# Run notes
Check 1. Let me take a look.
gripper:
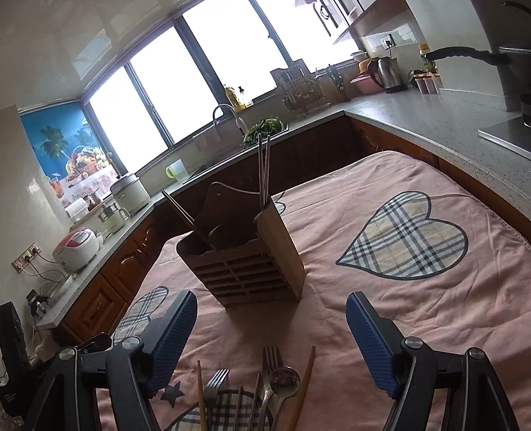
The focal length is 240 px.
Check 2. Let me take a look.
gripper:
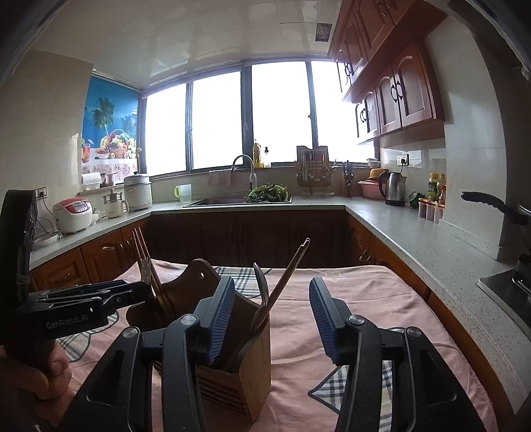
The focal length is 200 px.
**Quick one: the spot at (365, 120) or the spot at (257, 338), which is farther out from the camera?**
The spot at (365, 120) is further.

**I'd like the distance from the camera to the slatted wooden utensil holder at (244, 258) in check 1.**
Depth: 31.5 cm.

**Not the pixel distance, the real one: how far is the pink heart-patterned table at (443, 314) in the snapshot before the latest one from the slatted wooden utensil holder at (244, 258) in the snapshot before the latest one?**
Roughly 25.1 cm.

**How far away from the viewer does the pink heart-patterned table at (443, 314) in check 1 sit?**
Maybe 19.1 cm.

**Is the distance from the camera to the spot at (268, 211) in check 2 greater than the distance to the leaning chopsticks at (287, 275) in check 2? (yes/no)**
yes

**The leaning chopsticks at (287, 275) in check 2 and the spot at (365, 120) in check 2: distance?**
~162.2 cm

